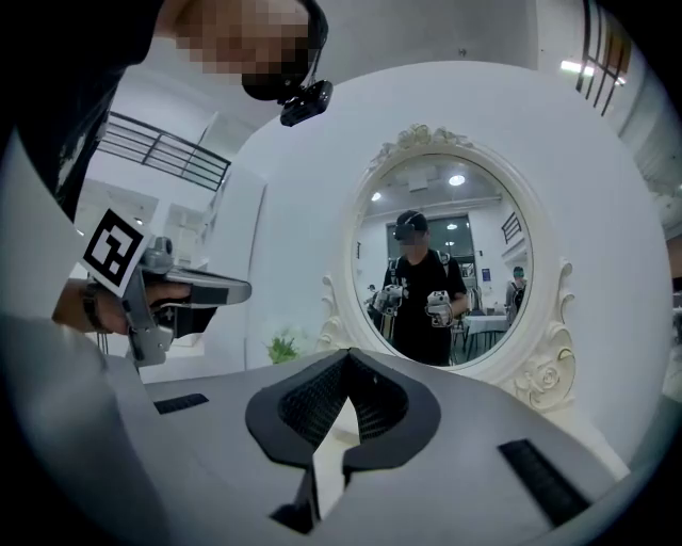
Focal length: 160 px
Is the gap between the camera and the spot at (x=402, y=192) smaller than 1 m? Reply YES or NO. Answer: YES
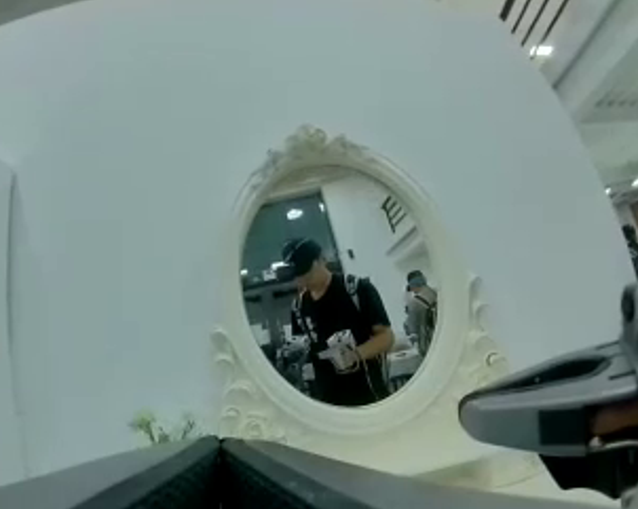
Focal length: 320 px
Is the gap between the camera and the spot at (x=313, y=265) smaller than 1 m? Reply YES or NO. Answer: YES
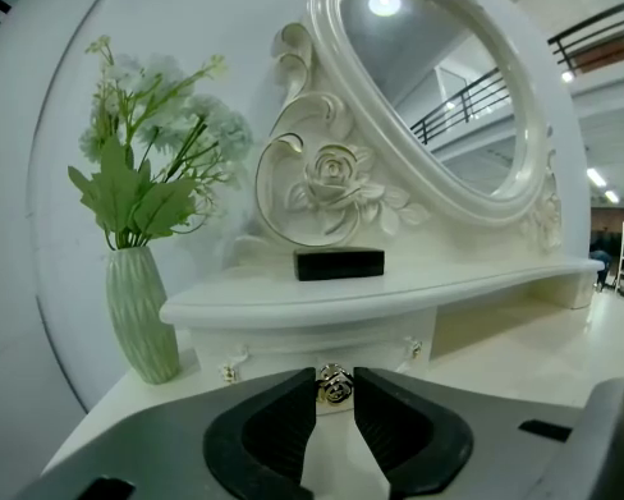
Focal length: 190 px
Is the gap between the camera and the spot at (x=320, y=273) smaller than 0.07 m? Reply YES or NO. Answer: NO
